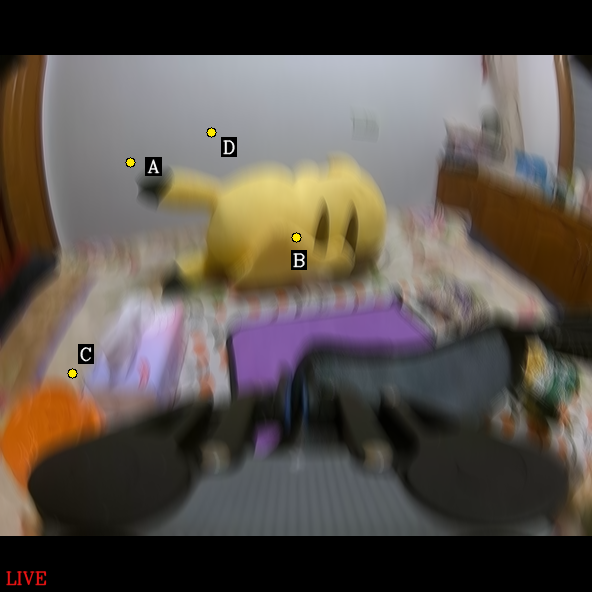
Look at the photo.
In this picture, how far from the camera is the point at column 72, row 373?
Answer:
30.7 cm
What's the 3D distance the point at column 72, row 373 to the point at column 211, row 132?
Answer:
138.9 cm
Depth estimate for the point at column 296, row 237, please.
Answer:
43.5 cm
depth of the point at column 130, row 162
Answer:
115.2 cm
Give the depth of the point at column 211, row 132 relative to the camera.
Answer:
119.8 cm
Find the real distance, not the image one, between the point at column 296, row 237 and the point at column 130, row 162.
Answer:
137.8 cm
